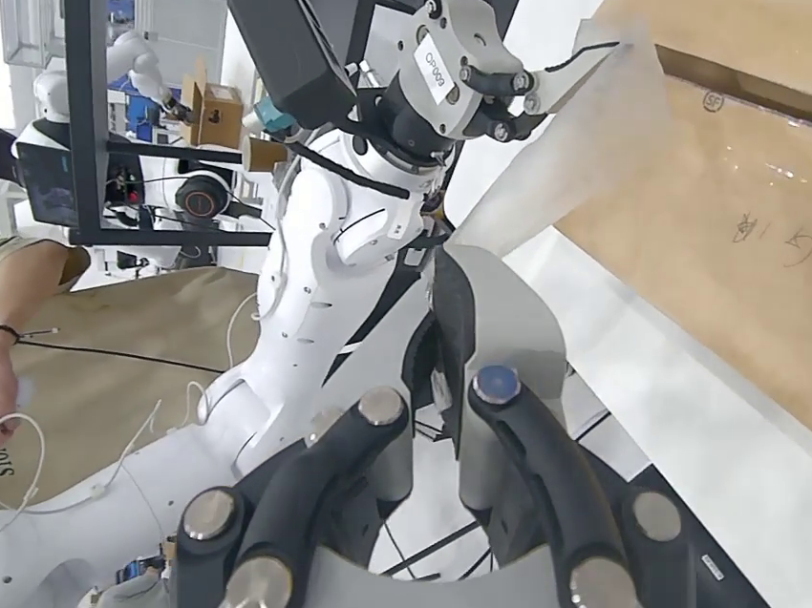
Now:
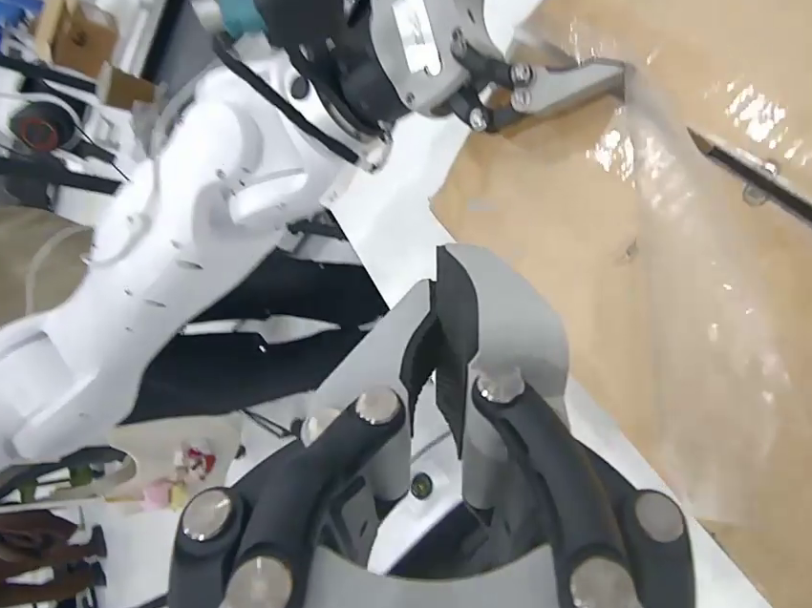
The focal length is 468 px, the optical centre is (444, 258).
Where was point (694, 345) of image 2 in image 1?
out of view
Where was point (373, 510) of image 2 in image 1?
on the gripper
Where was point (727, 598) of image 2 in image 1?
out of view
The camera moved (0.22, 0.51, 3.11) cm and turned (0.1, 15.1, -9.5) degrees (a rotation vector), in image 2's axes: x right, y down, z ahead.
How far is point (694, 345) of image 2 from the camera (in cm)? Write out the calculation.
In image 1: out of view, so can't triangulate
Estimated depth ≈ 19.8 cm
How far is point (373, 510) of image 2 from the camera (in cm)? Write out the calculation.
In image 1: it moves with the camera, so can't triangulate
Estimated depth ≈ 8.1 cm
